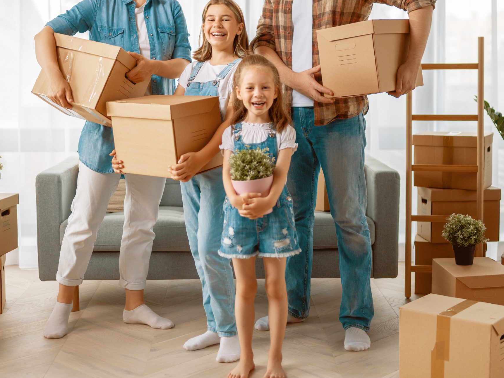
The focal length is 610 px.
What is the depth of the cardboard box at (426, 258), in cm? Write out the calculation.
Opposite edges: (417, 234), (417, 294)
Actual span ≈ 28.5 cm
Span in pixels = 294 − 234 = 60 px
Distance from the camera = focal length × actual span ÷ span in pixels = 610 × 28.5 ÷ 60 = 289.8 cm
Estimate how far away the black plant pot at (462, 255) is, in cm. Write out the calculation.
Opposite edges: (452, 247), (475, 247)
Actual span ≈ 9.5 cm
Span in pixels = 475 − 452 = 23 px
Distance from the camera = focal length × actual span ÷ span in pixels = 610 × 9.5 ÷ 23 = 252.0 cm
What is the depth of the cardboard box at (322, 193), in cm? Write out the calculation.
Opposite edges: (321, 169), (319, 210)
Actual span ≈ 20.4 cm
Span in pixels = √((321 − 319)² + (210 − 169)²) = 41 px
Distance from the camera = focal length × actual span ÷ span in pixels = 610 × 20.4 ÷ 41 = 303.5 cm
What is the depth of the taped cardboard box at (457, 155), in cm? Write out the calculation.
Opposite edges: (413, 160), (492, 160)
Actual span ≈ 36.8 cm
Span in pixels = 492 − 413 = 79 px
Distance from the camera = focal length × actual span ÷ span in pixels = 610 × 36.8 ÷ 79 = 284.2 cm
